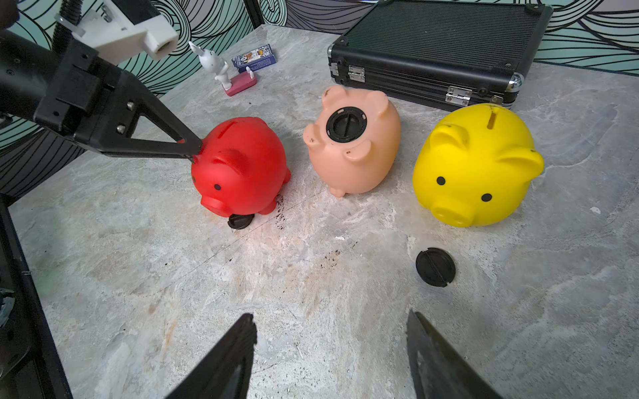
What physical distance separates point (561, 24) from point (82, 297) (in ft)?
2.633

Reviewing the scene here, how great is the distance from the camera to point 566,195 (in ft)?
0.834

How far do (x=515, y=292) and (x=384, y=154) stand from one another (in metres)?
0.177

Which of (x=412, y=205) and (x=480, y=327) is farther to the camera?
(x=412, y=205)

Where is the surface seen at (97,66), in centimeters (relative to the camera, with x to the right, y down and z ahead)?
(-18.5, -9.9, 18.2)

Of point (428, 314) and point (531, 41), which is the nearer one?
point (428, 314)

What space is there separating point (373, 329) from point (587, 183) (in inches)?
11.41

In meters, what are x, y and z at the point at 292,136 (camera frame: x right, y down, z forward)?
(-0.055, -0.097, 0.387)

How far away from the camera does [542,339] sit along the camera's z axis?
0.195 metres

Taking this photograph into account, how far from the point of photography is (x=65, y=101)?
0.164 metres

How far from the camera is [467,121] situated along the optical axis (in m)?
0.203

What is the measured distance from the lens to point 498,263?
0.231 meters

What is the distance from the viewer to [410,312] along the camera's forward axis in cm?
9.5

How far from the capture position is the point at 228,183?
244mm

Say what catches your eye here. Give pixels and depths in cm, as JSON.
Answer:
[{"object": "loose plug", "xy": [435, 267], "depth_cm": 23.7}, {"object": "fitted plug", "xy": [345, 124], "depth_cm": 24.1}, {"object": "black plug", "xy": [240, 221], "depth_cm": 30.7}, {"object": "white figurine", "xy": [216, 67], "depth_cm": 45.6}]

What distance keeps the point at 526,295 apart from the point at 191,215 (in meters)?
0.414

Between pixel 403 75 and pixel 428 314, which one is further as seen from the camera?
pixel 403 75

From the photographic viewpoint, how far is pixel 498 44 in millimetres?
321
